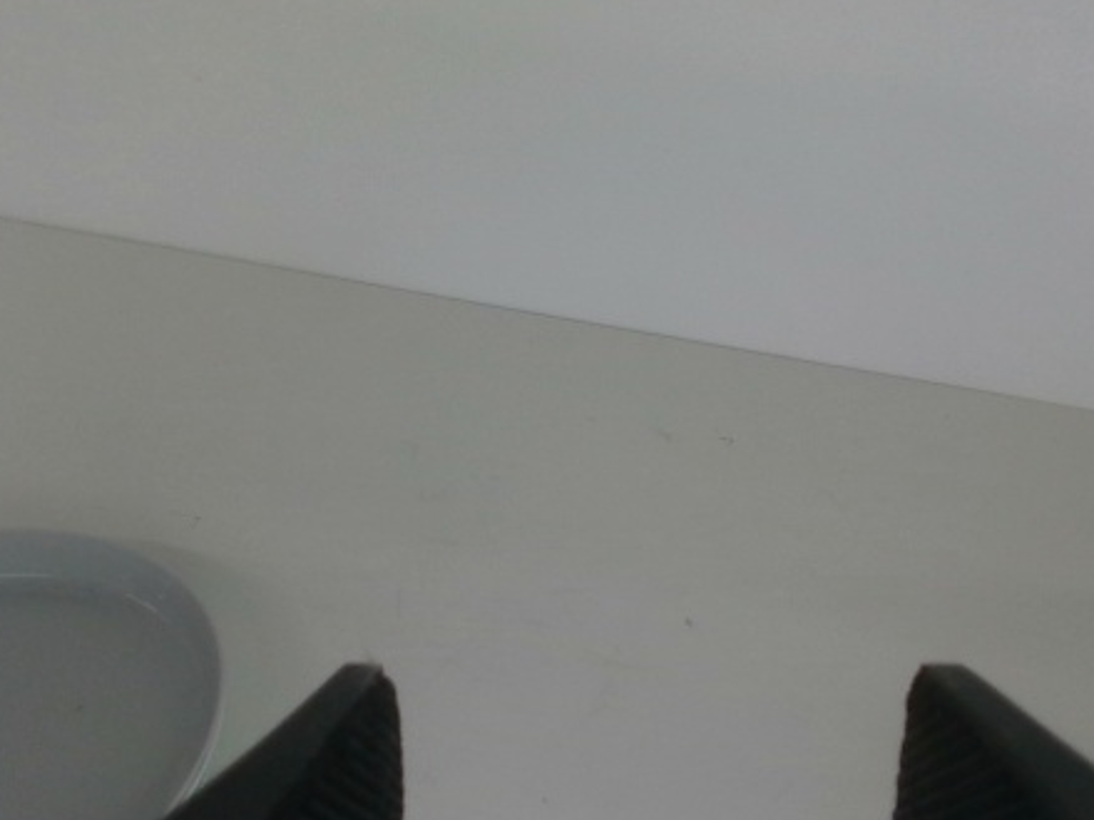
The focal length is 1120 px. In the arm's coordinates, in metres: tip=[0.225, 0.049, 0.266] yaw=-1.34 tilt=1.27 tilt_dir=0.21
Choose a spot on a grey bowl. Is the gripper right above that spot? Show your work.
Grey bowl: pixel (6, 689)
Spot straight below the gripper: below the picture
Gap right in the picture ≈ -0.219 m
Gap up in the picture ≈ 0.210 m
Picture right, in the arm's axes = (cos(yaw), sin(yaw)) = (cos(-1.34), sin(-1.34)) = (0.229, -0.973)
Picture up, in the arm's axes = (-sin(yaw), cos(yaw)) = (0.973, 0.229)
Move = gap right × picture right + gap up × picture up = -0.219 × (0.229, -0.973) + 0.210 × (0.973, 0.229) = (0.154, 0.261) m
New position = tip + move = (0.225, 0.049) + (0.154, 0.261) = (0.379, 0.310) m
Distance to move = √(0.154² + 0.261²) = 0.303 m
Lined up (within 0.02 m)? 0.303 ≥ 0.02, so no
